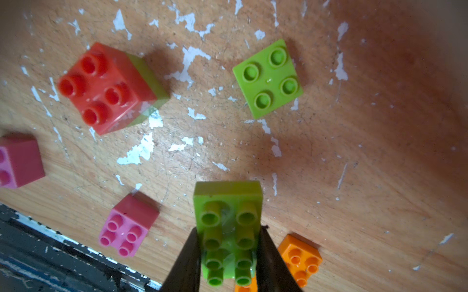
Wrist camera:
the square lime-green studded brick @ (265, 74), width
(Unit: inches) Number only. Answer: 1.2
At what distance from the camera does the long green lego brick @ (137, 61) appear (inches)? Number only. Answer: 4.1
